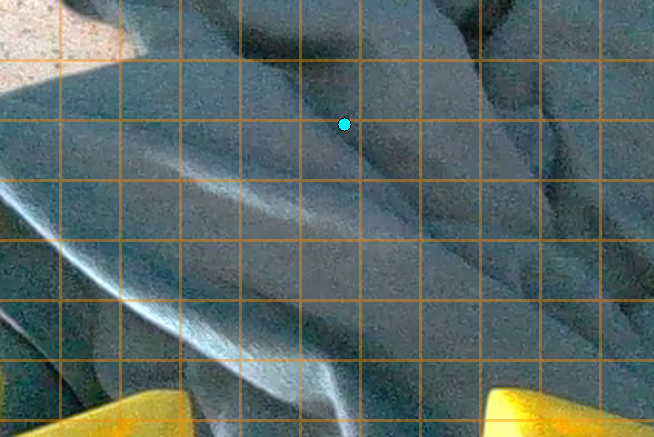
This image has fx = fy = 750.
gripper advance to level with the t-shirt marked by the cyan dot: 101 millimeters
